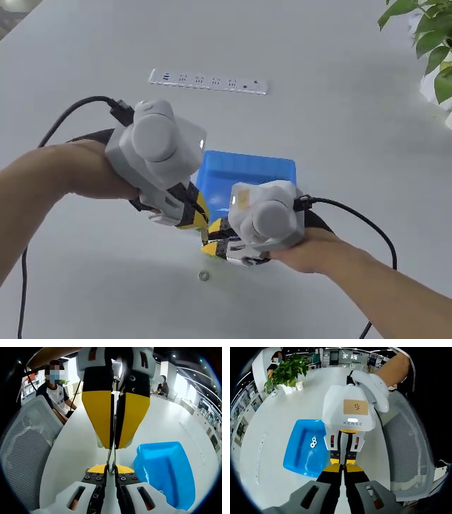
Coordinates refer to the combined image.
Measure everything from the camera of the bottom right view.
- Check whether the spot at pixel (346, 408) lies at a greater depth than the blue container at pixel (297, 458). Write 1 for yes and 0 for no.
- 0
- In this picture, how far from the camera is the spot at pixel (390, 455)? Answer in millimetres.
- Close to 237 millimetres.
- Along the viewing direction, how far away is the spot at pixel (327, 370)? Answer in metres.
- It's about 0.864 metres away.
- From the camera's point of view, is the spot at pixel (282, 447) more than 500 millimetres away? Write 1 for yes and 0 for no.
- 0
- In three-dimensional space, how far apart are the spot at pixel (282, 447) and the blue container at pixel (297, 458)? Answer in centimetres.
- Best guess: 9.1 centimetres.
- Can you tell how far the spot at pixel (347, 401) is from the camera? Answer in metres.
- The spot at pixel (347, 401) sits about 0.069 metres away.
